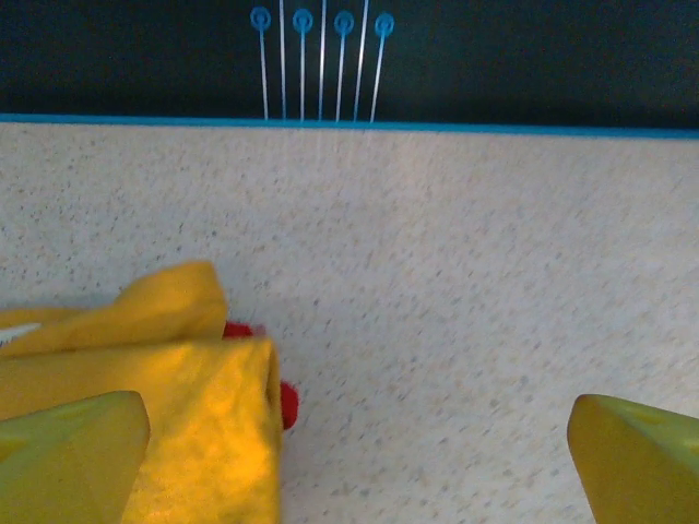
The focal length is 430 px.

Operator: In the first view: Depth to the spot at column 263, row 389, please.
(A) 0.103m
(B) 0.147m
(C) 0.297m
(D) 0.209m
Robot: (B)
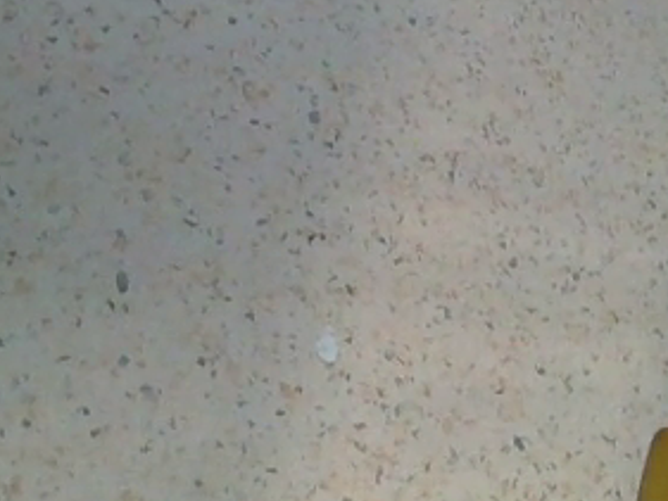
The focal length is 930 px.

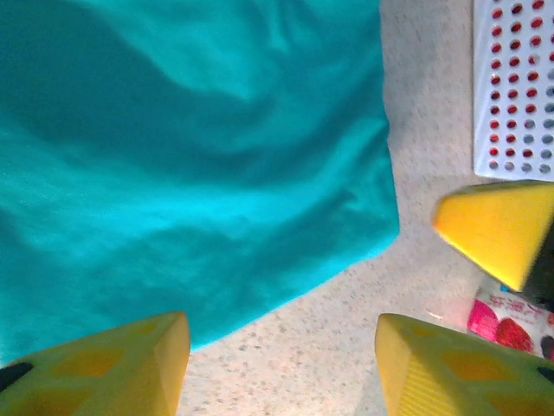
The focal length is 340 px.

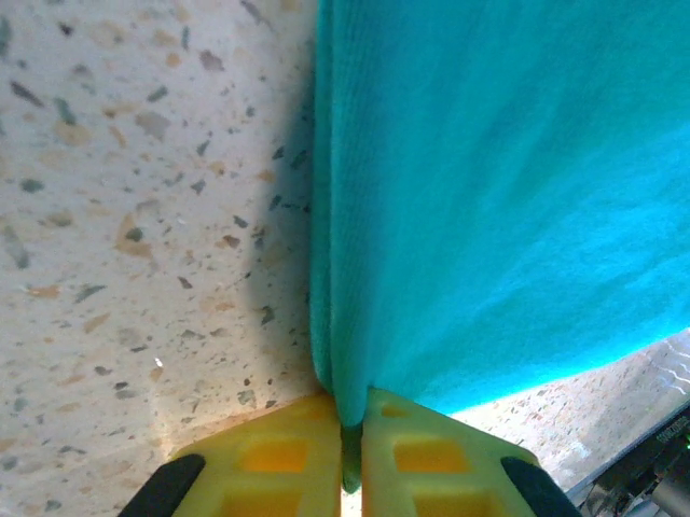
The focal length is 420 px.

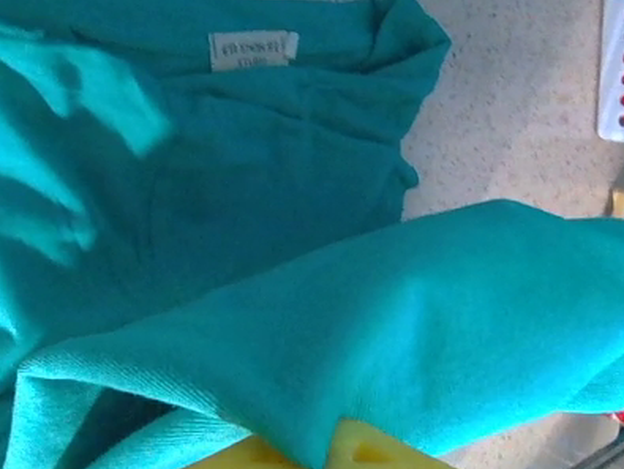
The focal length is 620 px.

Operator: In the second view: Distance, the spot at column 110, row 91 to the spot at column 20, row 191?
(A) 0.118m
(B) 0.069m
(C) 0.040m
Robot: (C)
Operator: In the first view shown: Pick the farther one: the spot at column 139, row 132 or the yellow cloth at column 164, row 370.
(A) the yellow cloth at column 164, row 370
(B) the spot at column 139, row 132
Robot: (B)
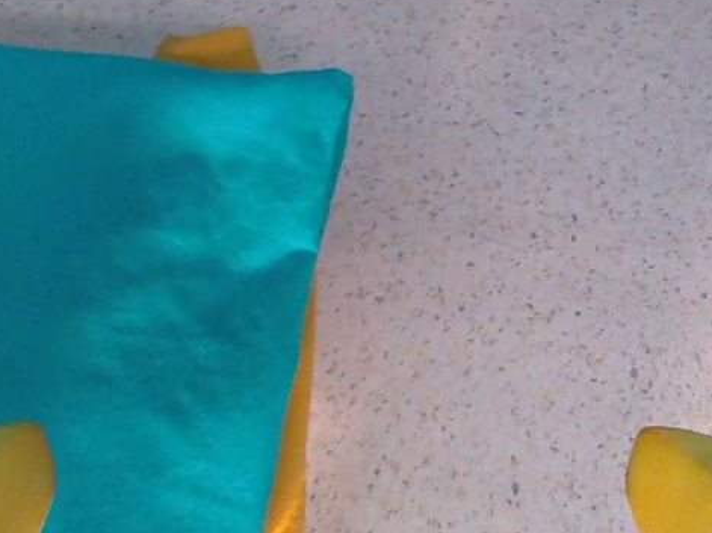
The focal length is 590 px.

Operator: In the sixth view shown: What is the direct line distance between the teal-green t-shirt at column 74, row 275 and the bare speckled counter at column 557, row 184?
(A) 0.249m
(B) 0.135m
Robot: (A)
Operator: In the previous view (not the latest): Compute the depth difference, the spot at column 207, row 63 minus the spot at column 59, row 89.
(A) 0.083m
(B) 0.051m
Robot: (B)
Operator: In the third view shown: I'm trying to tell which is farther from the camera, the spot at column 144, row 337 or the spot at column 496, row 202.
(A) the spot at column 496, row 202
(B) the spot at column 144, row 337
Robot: (A)
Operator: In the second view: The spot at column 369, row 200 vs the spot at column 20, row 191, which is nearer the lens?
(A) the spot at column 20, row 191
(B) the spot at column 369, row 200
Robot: (A)
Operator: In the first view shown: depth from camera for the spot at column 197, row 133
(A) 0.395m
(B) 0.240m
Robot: (A)
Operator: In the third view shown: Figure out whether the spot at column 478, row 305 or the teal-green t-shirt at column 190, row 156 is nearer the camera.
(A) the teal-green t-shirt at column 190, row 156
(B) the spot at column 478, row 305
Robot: (A)
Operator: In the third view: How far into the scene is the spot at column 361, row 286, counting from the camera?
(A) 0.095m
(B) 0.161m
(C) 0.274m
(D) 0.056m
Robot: (C)
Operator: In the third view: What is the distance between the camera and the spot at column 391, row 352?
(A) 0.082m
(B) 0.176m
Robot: (A)
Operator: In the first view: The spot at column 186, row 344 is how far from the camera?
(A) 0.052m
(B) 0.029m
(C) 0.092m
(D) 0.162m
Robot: (D)
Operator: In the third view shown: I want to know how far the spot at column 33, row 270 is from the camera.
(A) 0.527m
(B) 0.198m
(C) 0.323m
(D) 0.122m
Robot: (D)
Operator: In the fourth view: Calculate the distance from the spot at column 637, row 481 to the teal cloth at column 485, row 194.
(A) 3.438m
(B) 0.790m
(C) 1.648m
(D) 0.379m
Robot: (D)
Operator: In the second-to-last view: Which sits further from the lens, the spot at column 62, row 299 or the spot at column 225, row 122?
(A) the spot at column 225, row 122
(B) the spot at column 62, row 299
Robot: (A)
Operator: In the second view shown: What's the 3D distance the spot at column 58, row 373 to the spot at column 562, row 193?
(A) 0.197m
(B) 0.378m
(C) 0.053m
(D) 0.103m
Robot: (A)
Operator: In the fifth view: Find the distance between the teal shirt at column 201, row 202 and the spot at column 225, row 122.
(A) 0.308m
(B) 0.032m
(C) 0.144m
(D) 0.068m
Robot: (B)
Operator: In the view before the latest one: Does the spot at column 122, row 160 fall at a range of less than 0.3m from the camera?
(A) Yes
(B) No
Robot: (A)
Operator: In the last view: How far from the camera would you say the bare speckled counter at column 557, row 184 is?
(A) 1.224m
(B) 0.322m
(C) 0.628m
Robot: (B)
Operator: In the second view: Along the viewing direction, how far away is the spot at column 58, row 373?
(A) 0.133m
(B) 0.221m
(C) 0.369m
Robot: (B)
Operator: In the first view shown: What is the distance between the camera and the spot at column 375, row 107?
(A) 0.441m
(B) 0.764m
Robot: (A)
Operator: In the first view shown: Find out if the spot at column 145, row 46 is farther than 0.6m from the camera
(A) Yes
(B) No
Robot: (B)
